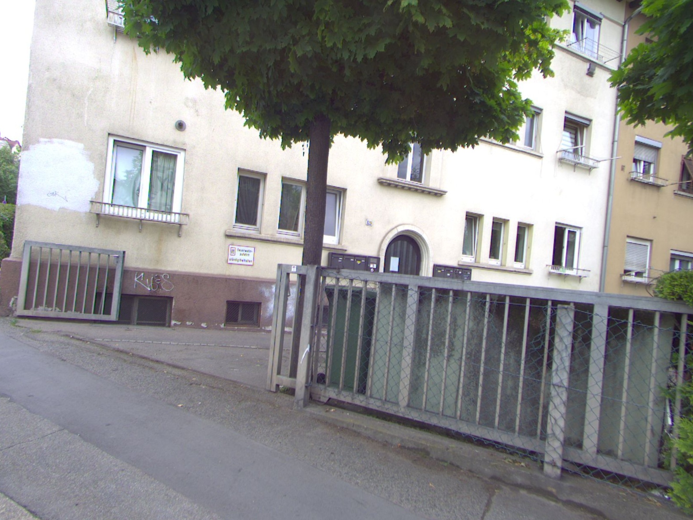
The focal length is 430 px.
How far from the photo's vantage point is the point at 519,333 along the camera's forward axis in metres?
3.19

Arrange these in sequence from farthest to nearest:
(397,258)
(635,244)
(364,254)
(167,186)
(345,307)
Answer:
(635,244) → (397,258) → (364,254) → (167,186) → (345,307)

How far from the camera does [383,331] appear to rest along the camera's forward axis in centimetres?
368

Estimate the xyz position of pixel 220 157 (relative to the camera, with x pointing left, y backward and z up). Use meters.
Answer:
(2.30, -7.81, 1.80)

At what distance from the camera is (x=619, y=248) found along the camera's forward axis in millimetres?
12792

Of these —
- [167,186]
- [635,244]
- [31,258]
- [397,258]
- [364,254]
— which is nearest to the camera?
[31,258]

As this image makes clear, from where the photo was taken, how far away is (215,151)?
7769 millimetres

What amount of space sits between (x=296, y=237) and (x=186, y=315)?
8.38 ft

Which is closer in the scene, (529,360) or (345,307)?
(529,360)

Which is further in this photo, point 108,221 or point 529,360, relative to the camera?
point 108,221

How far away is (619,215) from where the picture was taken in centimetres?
1282

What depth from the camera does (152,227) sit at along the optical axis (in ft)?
24.0

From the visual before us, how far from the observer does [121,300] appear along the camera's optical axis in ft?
23.4

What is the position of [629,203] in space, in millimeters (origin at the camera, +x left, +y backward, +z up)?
(-8412, -12940, 1626)

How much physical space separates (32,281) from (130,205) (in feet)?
6.03

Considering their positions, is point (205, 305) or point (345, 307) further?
point (205, 305)

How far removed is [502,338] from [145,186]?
642cm

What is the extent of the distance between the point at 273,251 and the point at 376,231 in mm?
2314

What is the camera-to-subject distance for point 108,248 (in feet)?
23.0

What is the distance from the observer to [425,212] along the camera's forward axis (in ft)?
32.1

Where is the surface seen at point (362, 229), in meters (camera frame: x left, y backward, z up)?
(-0.34, -9.09, 0.62)

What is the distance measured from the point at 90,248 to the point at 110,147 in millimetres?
1653

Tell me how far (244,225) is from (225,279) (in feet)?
3.57
